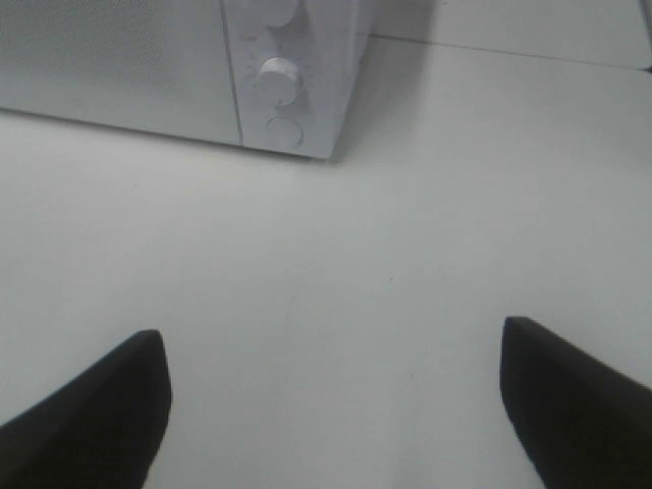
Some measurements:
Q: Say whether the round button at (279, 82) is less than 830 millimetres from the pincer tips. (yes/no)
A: Yes
